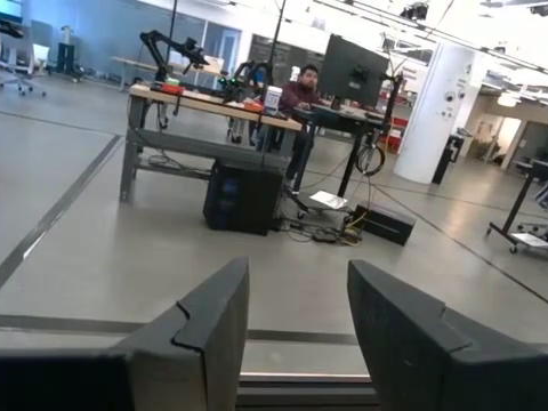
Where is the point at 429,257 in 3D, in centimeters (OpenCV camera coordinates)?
(102.7, 34.3, 245.3)

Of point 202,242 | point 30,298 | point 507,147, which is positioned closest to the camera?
point 30,298

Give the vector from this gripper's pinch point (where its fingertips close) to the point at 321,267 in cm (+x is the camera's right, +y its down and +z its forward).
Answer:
(25.1, 32.1, 192.1)

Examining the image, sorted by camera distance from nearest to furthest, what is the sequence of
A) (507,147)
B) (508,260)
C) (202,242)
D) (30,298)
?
(30,298), (202,242), (508,260), (507,147)

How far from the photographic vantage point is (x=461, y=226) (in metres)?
3.04

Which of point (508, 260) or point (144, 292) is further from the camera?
point (508, 260)

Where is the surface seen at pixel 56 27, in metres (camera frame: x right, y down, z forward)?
(-2.517, -2.055, 4.196)

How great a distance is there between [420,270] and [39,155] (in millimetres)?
2669

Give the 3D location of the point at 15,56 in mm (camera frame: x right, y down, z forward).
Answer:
(-2966, -1709, 4142)

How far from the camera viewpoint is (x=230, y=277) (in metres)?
0.09

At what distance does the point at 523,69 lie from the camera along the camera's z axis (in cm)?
441.1

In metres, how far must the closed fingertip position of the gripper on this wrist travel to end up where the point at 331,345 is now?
1.50

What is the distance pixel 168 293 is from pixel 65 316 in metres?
0.40

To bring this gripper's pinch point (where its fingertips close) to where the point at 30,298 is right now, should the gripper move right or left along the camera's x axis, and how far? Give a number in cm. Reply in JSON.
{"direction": "left", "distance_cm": 93.1}

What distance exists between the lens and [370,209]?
2582mm

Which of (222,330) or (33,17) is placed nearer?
(222,330)

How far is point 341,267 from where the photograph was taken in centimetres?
208.3

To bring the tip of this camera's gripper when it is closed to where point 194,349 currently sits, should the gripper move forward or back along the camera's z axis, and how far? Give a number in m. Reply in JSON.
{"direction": "back", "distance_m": 0.052}

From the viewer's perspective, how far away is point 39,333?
4.038 feet

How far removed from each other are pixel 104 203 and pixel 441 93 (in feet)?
11.69

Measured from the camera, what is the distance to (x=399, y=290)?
8.3cm

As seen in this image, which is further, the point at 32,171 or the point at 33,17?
the point at 33,17

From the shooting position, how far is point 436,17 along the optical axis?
171.00 inches

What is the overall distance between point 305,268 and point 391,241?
850mm

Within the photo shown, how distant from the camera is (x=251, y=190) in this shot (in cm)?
219.4

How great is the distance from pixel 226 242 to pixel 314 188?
121.4 centimetres

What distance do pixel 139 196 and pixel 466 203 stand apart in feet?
10.16
